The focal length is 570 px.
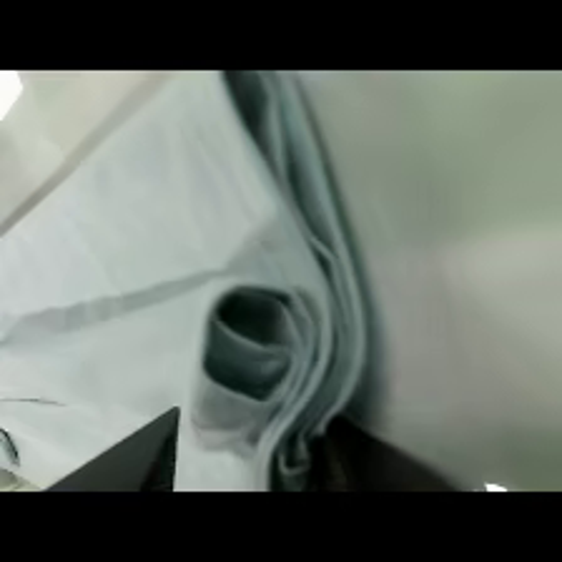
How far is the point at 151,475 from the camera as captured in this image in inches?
6.07

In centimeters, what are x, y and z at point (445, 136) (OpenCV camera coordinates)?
(4.0, -3.5, 11.3)

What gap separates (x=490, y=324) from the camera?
0.402 ft

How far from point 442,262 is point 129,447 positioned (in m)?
0.094

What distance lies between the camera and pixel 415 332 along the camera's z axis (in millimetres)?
138

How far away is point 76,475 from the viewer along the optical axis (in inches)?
5.48

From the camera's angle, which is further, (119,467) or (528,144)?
(119,467)

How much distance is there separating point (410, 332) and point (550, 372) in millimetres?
32

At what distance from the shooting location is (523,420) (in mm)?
126

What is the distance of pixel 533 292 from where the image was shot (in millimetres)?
113

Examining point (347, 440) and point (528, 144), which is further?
point (347, 440)

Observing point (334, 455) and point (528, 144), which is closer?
point (528, 144)

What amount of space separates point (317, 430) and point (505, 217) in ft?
0.276

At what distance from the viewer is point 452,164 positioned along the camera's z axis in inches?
4.50

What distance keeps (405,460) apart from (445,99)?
0.286ft

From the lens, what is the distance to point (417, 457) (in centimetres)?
15.5

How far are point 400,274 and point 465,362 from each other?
0.025m

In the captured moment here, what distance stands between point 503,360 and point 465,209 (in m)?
0.034

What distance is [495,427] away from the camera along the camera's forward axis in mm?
132

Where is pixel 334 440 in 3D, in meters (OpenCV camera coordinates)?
(0.026, 0.037, 0.164)

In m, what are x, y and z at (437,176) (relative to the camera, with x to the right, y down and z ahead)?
(0.040, -0.028, 0.118)
